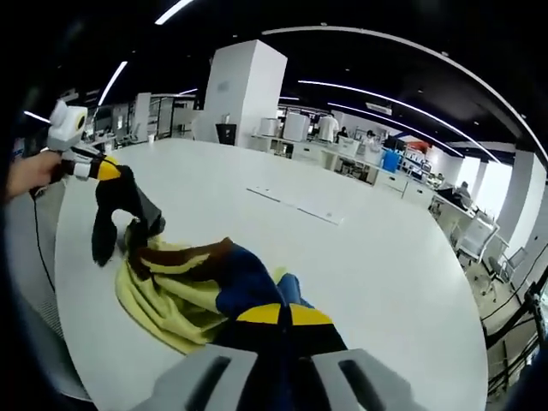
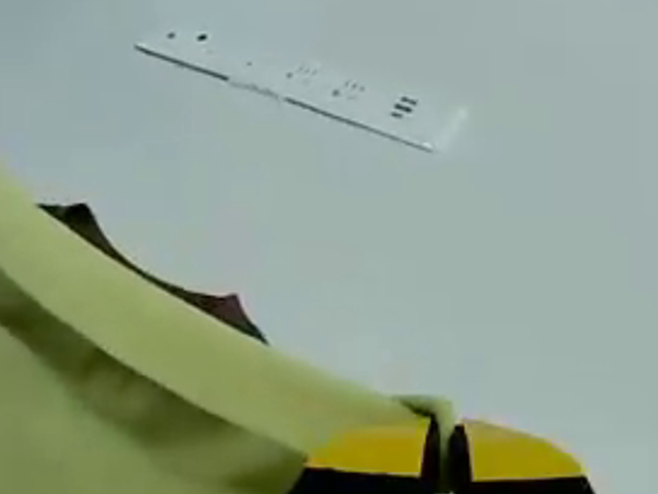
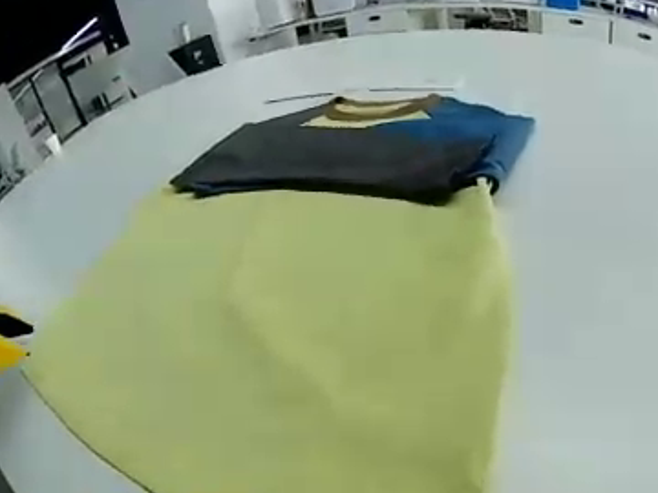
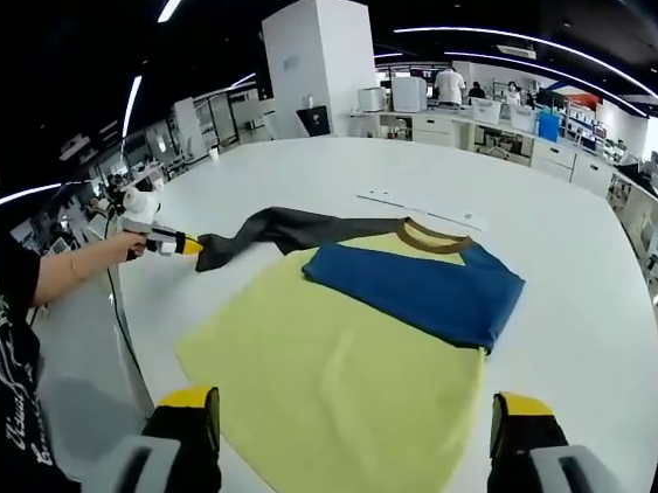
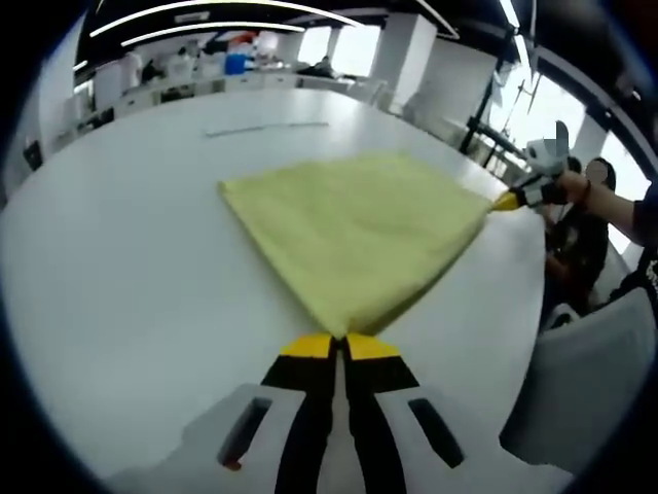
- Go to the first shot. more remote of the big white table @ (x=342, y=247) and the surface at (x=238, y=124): the surface at (x=238, y=124)
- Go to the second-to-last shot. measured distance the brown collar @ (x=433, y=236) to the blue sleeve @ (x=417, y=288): 133 mm
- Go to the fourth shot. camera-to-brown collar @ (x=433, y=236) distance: 395 mm
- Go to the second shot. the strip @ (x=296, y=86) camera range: 360 mm
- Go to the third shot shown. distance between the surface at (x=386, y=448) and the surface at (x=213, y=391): 92 mm
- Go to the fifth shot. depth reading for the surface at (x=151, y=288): 120 mm
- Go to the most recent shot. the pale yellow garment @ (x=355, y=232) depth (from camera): 198 mm
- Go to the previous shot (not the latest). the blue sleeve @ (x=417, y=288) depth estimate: 303 mm
